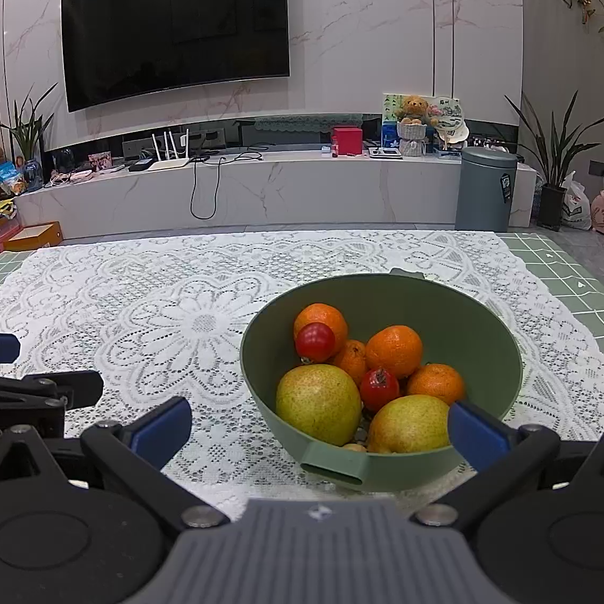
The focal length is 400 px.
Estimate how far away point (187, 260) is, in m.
0.593
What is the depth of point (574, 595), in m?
0.034
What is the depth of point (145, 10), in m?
1.418
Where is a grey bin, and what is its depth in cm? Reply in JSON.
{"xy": [488, 172], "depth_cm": 148.3}
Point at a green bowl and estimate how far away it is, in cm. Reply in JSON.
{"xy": [461, 333], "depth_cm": 32.3}
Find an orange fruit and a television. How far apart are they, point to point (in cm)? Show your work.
Orange fruit: at (393, 350), depth: about 30.4 cm
Television: at (207, 18), depth: about 147.6 cm
Gap in the image plane: about 151.9 cm
Depth gap = 147.6 - 30.4 = 117.2 cm
Straight-line distance = sqrt(gap in the image plane^2 + depth gap^2) = sqrt(151.9^2 + 117.2^2) = 191.9 cm
